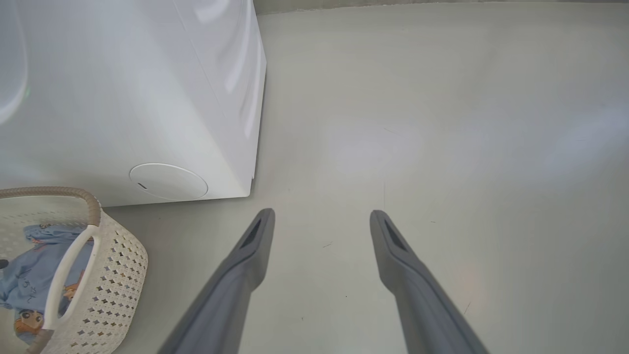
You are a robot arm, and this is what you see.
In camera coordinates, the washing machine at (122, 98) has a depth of 233 millimetres.
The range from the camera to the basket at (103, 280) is 278 millimetres.
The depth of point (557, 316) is 294 millimetres.
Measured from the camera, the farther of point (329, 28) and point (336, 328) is point (329, 28).
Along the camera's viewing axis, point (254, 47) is 498 millimetres out.
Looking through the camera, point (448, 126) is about 491 millimetres away.
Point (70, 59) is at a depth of 195 millimetres.
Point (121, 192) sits 382 millimetres from the camera.
